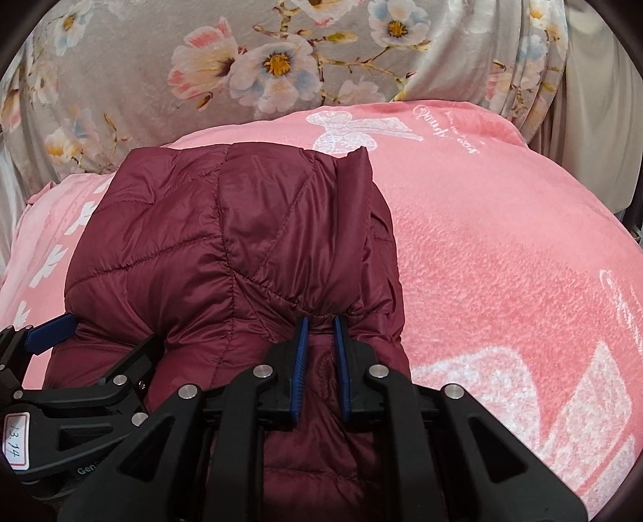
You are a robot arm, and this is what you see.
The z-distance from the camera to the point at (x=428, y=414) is 0.060m.
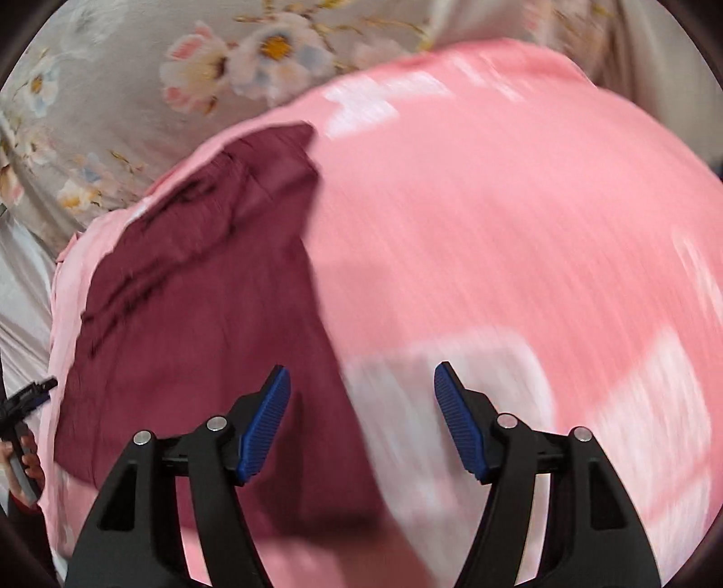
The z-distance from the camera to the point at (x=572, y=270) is 0.136m.
